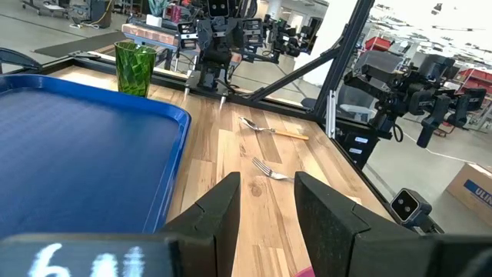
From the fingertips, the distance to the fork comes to 348 millimetres.
